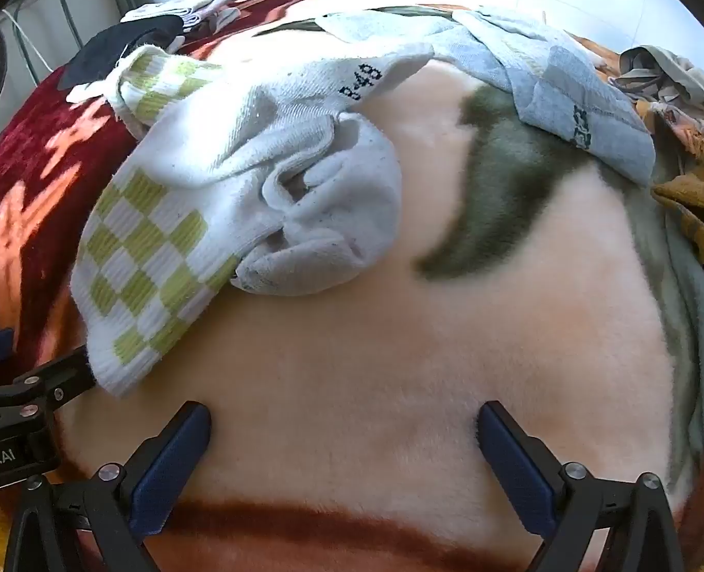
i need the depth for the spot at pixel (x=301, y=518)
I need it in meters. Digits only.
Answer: 0.077
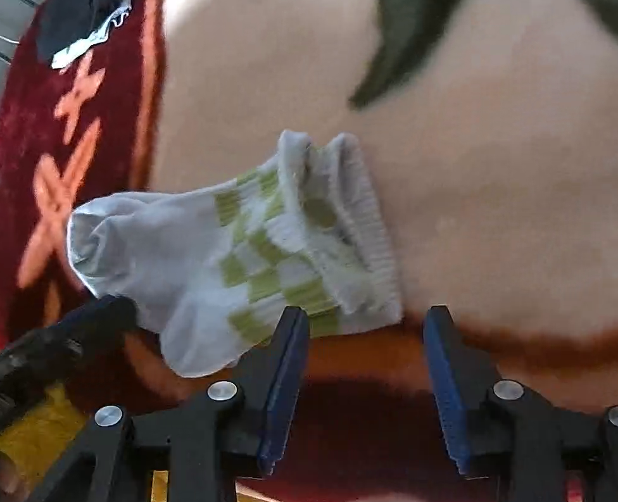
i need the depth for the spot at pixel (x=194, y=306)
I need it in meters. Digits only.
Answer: 0.186
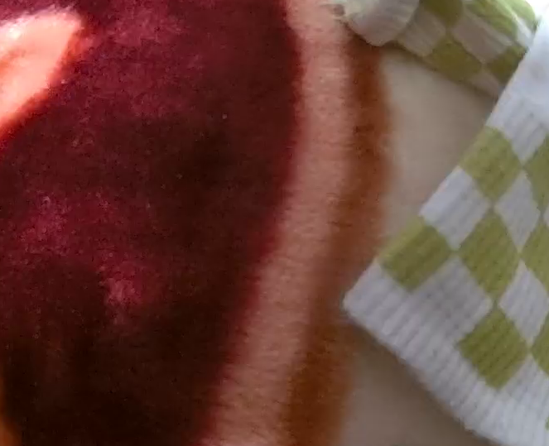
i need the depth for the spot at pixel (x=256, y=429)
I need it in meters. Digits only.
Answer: 0.097
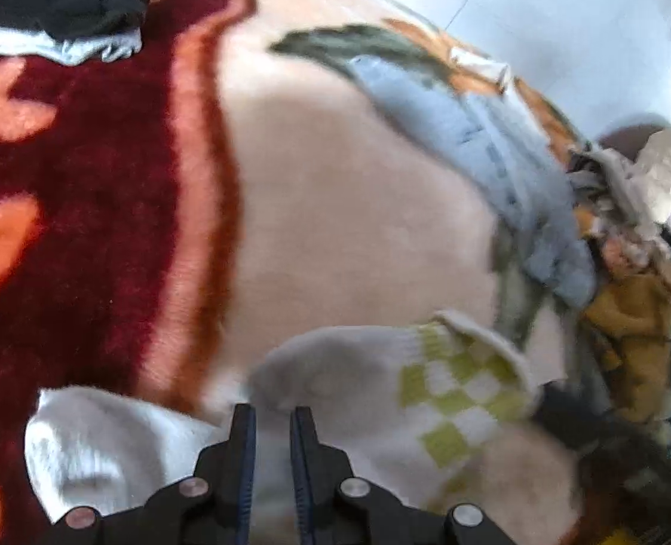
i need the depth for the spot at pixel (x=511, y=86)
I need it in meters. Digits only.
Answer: 0.431
